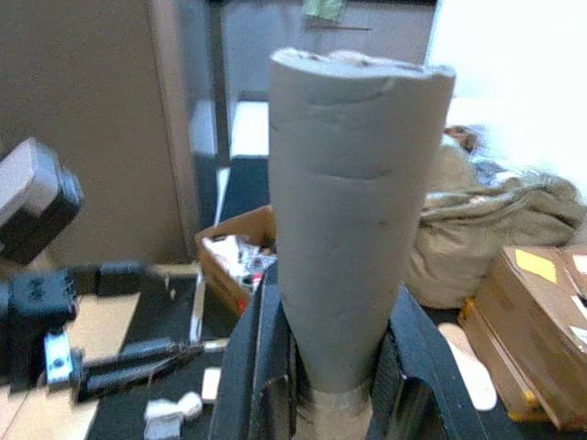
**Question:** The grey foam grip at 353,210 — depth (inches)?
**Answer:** 2.2 inches

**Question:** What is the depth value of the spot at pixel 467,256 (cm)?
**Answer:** 100.5 centimetres

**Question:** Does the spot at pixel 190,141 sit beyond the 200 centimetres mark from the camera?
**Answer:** no

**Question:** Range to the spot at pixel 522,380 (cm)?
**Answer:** 87.6 centimetres

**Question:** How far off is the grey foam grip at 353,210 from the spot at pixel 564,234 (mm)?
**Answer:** 1213 millimetres

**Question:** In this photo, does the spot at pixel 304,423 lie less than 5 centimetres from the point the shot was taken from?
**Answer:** no

